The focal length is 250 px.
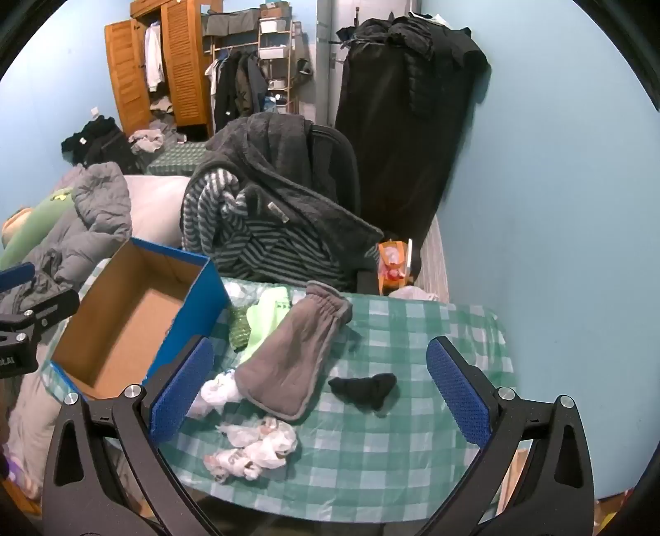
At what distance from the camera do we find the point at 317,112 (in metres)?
2.239

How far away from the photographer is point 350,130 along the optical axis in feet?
2.998

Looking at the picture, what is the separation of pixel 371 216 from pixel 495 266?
2.322 feet

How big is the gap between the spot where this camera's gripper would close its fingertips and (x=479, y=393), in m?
0.083

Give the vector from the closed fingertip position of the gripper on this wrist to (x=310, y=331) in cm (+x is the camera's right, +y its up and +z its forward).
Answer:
(-1.4, -5.8, 23.1)

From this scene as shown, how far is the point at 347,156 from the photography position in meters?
0.533

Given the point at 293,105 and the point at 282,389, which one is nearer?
the point at 282,389

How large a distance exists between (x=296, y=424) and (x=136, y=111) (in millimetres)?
2886

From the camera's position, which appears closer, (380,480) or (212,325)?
(380,480)

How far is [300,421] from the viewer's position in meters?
0.319

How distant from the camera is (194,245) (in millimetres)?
617

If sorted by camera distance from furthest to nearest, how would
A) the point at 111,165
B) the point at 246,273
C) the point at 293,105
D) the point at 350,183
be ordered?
the point at 293,105
the point at 111,165
the point at 246,273
the point at 350,183

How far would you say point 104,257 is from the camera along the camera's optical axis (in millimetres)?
779

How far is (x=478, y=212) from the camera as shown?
65.0cm

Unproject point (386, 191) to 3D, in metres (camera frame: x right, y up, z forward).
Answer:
(0.293, 0.327, 1.058)

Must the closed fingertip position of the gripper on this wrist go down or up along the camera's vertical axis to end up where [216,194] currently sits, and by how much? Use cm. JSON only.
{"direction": "up", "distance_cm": 19.9}

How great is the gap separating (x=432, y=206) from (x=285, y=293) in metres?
0.907

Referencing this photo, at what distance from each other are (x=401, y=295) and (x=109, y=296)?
2.804 feet

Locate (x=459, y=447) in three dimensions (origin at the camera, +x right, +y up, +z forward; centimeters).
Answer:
(21.6, -27.9, 27.3)

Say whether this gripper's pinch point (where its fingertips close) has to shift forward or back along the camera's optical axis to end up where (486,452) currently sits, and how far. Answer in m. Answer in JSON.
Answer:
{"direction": "back", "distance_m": 0.088}

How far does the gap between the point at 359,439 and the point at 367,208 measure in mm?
993

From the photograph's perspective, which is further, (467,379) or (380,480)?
(380,480)

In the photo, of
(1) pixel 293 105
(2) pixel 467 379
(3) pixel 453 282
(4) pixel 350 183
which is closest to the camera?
(2) pixel 467 379

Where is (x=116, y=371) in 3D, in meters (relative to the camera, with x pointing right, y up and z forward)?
(-0.378, -0.196, 0.330)

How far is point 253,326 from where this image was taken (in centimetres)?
40.0

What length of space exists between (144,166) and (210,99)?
0.873 meters

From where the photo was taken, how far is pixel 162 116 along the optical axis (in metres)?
1.956
